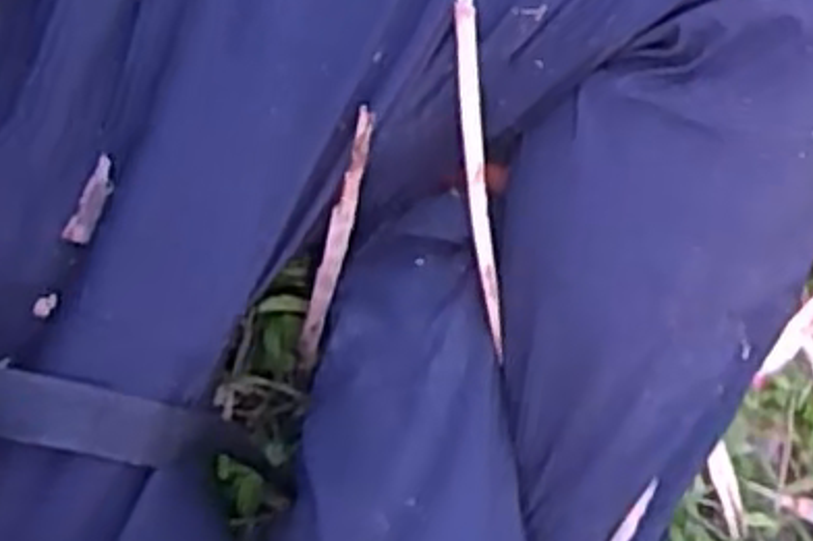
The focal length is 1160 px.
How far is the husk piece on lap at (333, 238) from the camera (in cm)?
49.2
